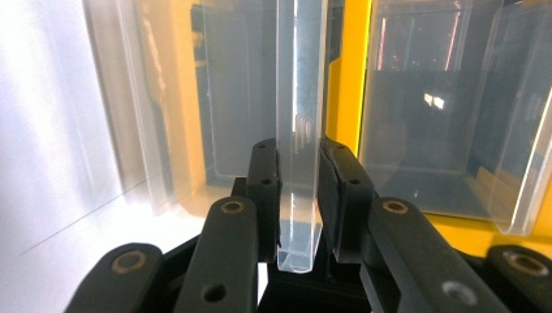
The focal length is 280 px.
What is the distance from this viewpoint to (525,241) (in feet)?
0.438

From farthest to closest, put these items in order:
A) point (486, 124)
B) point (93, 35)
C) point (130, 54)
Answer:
point (486, 124) → point (130, 54) → point (93, 35)

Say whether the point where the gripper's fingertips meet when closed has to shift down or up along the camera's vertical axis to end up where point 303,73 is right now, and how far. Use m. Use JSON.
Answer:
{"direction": "up", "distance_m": 0.031}

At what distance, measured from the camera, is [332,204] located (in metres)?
0.082

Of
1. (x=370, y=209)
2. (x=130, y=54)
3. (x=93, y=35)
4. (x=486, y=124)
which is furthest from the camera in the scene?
(x=486, y=124)

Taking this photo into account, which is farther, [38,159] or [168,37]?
[168,37]

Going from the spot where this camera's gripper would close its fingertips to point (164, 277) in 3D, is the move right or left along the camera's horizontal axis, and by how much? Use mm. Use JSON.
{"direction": "left", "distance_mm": 32}

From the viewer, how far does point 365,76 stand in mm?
137

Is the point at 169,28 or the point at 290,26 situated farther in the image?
the point at 169,28

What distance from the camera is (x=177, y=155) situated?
0.571 feet

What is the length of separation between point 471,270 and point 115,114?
155 mm

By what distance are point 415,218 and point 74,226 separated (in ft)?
0.457

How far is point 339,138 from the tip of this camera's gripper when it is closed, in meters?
0.046

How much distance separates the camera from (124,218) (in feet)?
0.510

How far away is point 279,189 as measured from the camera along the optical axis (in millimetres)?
86

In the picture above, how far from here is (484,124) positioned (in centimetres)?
18.5

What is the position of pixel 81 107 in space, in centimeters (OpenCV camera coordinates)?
(-8.7, -2.2, 12.5)

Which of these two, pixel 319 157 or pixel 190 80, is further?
pixel 190 80

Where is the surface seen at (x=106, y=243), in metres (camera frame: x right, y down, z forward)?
(-0.087, 0.045, 0.145)

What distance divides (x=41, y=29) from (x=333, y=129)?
0.430 feet

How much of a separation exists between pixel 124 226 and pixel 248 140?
0.289 feet

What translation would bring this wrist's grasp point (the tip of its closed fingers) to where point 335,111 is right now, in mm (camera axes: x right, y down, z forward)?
(22, -29, 32)

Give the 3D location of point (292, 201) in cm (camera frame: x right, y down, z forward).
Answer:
(0.6, 1.6, 9.9)

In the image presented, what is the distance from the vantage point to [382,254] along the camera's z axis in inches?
2.52

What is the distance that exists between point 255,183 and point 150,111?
11.6 centimetres

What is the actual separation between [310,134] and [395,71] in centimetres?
13.4

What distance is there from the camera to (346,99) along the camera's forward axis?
0.461 feet
